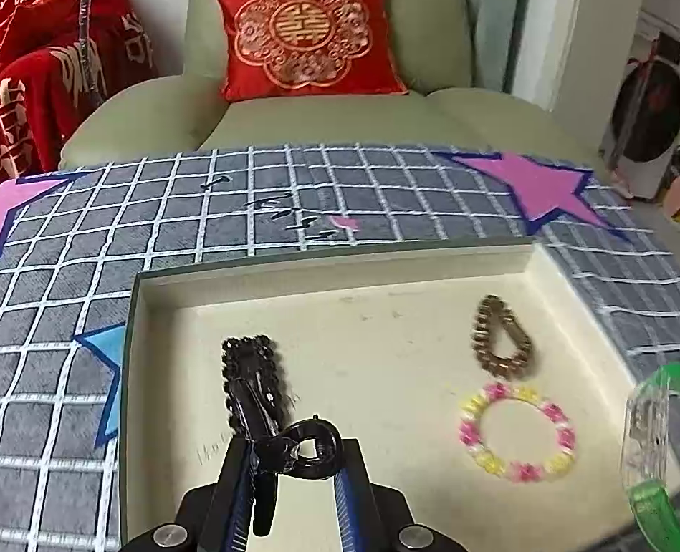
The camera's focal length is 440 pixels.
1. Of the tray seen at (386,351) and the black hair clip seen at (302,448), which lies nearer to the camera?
black hair clip
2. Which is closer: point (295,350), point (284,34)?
point (295,350)
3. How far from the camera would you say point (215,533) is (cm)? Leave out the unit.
7.0
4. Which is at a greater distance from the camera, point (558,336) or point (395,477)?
point (558,336)
